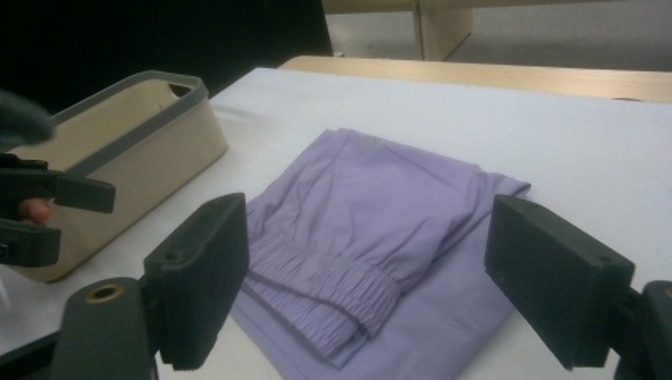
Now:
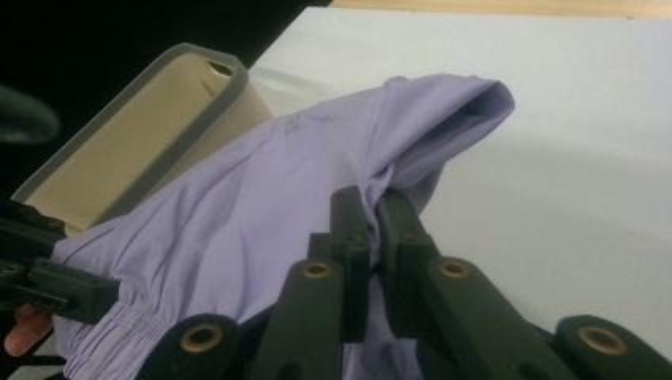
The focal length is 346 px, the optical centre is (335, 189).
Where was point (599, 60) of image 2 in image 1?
[450, 108]
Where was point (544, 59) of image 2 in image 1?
[419, 106]
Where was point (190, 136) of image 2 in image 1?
[152, 125]
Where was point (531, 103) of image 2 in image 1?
[409, 129]
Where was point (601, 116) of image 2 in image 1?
[448, 136]
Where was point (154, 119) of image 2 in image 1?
[107, 128]
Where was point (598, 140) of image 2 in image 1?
[445, 148]
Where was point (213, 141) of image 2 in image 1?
[169, 134]
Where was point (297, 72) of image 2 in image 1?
[243, 107]
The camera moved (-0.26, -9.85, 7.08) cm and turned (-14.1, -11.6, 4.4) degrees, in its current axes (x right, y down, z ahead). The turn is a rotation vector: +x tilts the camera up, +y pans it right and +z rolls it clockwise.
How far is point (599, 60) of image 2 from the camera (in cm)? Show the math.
In image 1: (450, 108)
Lens distortion: small
Without the rotation = (450, 108) rotated by (14.1, 11.6, -4.4) degrees = (541, -17)
Shift in y = -17 - 60 = -77 px
Pixels from centre = -17 - 189 = -206 px
Depth = (focal length * move down - pixels from centre * move ahead) / shift = (346 * (-9.85) - (-206) * 7.08) / (-77) = (-3408.1 - (-1458.48)) / (-77) = -1949.62 / (-77) = 25.3 cm
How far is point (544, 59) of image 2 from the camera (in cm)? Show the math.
In image 1: (419, 106)
Lens distortion: small
Without the rotation = (419, 106) rotated by (14.1, 11.6, -4.4) degrees = (500, -14)
Shift in y = -14 - 59 = -73 px
Pixels from centre = -14 - 189 = -203 px
Depth = (focal length * move down - pixels from centre * move ahead) / shift = (346 * (-9.85) - (-203) * 7.08) / (-73) = (-3408.1 - (-1437.24)) / (-73) = -1970.86 / (-73) = 27.0 cm
